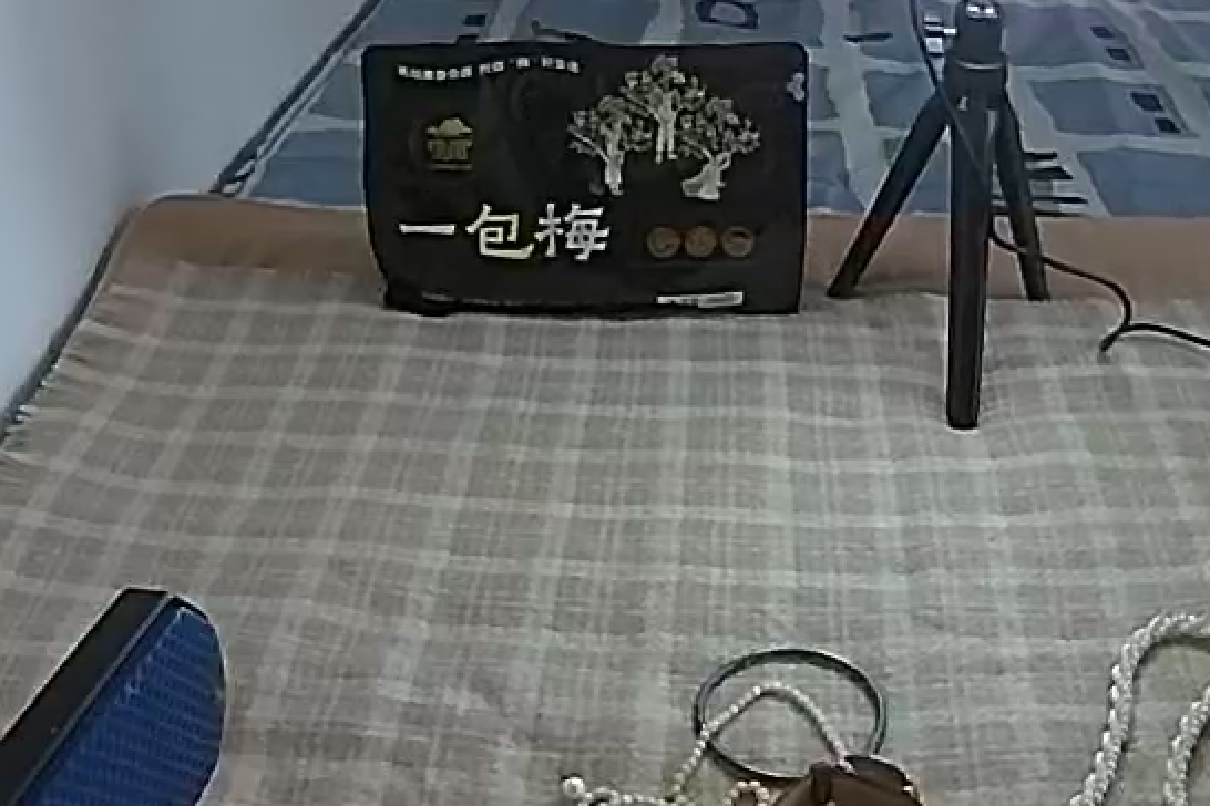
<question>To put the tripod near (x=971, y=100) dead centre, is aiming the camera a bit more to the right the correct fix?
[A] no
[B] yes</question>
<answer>B</answer>
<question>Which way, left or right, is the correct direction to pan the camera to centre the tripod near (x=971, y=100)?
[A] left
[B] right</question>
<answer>B</answer>
